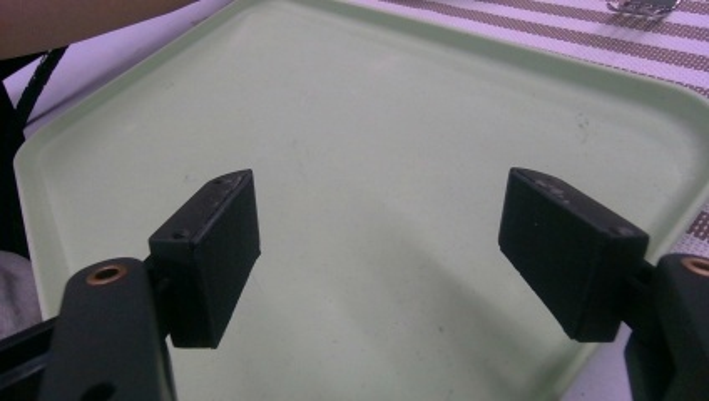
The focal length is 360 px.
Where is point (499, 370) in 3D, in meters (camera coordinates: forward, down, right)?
(0.118, 0.055, 0.047)

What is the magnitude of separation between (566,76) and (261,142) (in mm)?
172

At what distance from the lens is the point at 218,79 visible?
0.29 m

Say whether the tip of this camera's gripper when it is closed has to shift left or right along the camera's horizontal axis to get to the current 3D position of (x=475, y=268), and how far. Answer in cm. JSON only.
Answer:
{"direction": "right", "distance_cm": 3.8}

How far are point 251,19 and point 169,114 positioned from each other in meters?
0.13

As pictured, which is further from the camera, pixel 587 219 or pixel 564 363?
pixel 564 363

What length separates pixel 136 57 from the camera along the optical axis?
0.37 meters

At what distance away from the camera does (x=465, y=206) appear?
159 mm

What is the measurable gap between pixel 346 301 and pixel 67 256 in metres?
0.18

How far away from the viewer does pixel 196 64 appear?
315mm

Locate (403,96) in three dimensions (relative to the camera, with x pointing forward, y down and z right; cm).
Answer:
(21.4, -6.1, 2.9)

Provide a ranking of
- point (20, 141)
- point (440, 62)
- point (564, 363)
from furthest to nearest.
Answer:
point (20, 141), point (440, 62), point (564, 363)

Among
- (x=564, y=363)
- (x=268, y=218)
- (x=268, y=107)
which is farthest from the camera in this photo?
(x=268, y=107)

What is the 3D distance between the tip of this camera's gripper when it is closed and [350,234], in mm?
56

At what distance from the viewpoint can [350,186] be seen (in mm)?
184

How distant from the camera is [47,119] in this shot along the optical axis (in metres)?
0.34

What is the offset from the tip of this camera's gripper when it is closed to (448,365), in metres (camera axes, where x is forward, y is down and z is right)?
(0.010, 0.049, 0.023)

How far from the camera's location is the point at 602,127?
0.16 m

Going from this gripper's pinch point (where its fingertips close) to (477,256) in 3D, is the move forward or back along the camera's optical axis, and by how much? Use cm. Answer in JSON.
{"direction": "forward", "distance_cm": 3.1}

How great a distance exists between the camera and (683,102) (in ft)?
0.49

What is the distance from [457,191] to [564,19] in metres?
0.15

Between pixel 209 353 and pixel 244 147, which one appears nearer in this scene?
pixel 209 353

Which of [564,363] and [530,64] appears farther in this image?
[530,64]

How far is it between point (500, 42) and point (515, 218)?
0.14 m

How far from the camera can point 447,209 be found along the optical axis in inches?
6.32

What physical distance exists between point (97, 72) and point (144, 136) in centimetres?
16.9

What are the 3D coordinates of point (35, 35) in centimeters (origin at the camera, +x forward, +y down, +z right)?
(29.8, -13.5, -26.1)
